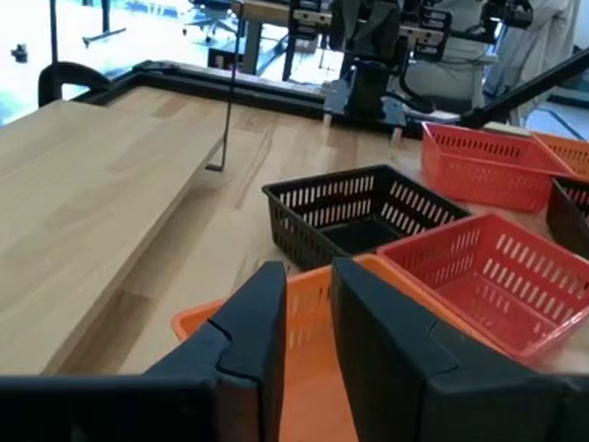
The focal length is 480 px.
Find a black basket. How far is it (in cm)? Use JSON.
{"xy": [344, 212], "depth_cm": 50.1}
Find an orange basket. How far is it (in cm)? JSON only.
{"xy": [319, 436], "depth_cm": 27.1}
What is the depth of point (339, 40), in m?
0.560
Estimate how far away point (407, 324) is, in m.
0.073
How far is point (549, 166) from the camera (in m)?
0.594
